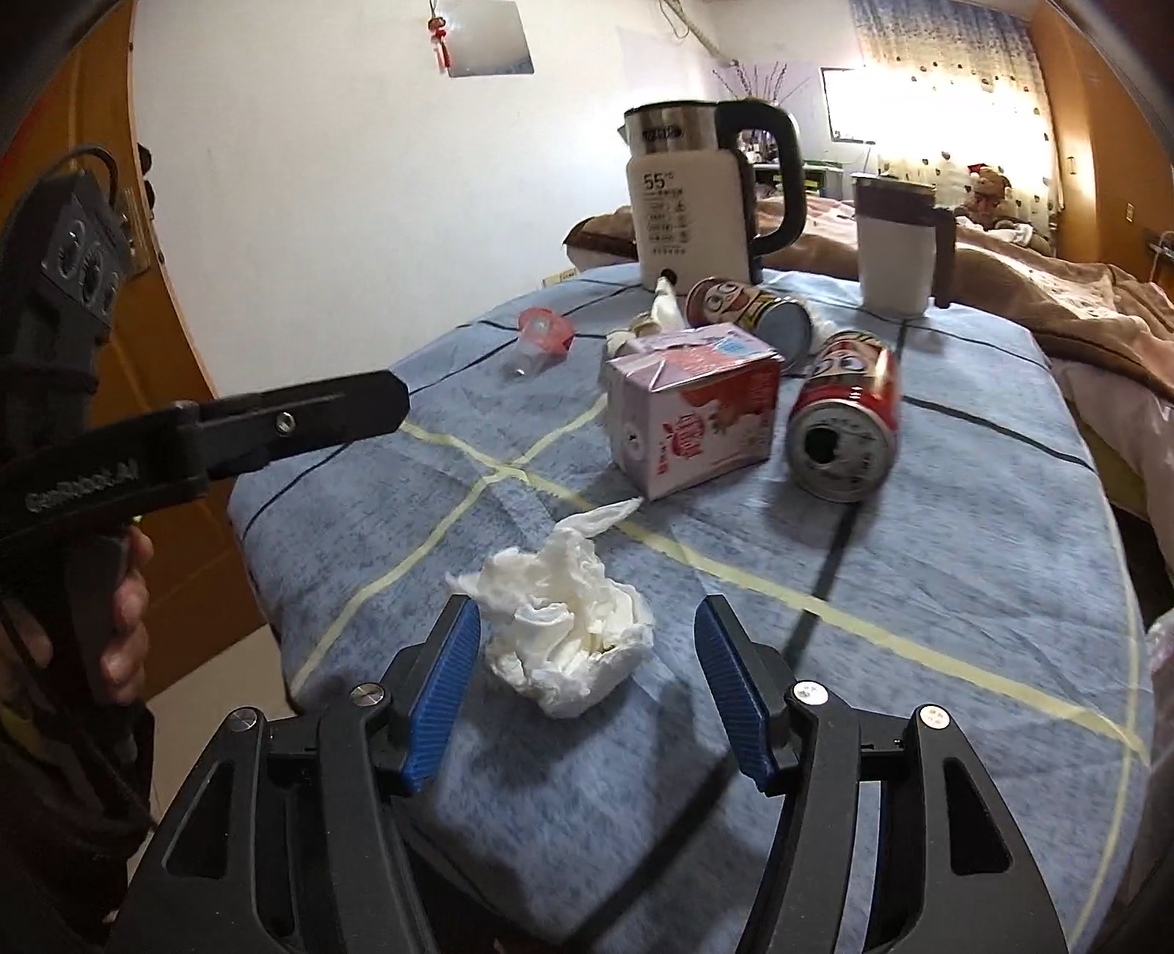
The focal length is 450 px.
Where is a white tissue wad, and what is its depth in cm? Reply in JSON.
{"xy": [569, 630], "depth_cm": 12.0}
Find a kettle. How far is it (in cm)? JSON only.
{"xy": [690, 180], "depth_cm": 35.9}
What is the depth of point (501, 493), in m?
0.213
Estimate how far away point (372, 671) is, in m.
0.146
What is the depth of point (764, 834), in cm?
8.4
